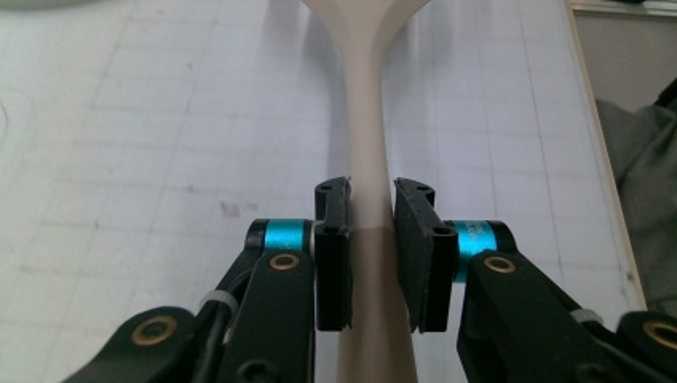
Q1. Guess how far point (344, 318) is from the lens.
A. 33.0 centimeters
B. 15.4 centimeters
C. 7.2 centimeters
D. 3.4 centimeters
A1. C

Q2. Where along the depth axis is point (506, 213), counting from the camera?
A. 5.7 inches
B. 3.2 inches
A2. A

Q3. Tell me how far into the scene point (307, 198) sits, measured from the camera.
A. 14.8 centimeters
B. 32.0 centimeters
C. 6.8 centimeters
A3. A

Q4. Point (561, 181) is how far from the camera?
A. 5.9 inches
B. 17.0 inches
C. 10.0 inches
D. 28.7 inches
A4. A

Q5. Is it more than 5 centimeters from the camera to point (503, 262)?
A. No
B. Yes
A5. B

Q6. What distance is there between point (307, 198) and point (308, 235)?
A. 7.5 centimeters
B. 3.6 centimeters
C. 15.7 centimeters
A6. A

